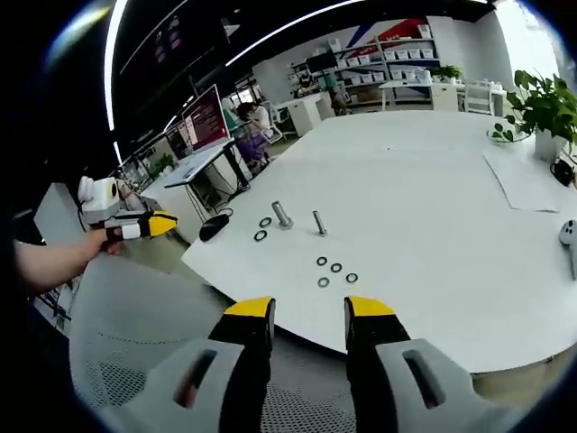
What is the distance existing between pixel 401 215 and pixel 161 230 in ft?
1.416

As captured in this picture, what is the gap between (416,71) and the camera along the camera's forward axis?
2.734m

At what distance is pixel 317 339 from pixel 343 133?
83.7 cm

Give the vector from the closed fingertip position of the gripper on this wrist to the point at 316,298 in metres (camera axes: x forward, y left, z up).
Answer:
(0.141, -0.016, -0.076)

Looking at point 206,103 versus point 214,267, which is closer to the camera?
point 214,267

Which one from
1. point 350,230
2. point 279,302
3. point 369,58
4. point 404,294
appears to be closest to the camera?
point 404,294

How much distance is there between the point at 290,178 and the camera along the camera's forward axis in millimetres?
615

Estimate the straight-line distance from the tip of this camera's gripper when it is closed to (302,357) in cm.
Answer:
15.8

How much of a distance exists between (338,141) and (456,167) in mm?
497

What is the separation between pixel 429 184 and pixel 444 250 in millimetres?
192

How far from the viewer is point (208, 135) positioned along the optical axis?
768 mm

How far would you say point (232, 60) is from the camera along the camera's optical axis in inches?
142.16

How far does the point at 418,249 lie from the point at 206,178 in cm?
223.0

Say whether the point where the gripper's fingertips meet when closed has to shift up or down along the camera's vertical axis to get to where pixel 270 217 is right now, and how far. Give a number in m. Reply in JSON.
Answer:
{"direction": "up", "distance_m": 0.042}

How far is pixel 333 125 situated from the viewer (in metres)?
0.982

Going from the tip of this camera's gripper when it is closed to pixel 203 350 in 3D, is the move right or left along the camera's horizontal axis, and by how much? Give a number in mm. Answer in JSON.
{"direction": "left", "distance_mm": 50}

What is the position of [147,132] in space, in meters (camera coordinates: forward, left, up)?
(3.933, 4.619, 2.443)

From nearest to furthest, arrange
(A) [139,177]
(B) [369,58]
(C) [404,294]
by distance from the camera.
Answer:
(C) [404,294] → (A) [139,177] → (B) [369,58]

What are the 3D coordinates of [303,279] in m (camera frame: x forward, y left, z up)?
(0.305, -0.007, -0.113)

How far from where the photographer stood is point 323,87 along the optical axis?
4.076 meters

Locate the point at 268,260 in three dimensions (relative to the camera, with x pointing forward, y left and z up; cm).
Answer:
(36.6, 6.3, -9.6)

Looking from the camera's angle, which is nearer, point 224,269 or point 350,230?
point 350,230

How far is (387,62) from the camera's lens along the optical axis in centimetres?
308.4

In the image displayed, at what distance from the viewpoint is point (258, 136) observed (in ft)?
8.143

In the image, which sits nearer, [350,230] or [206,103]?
[350,230]

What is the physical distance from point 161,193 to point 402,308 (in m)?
1.890

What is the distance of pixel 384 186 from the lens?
419 mm
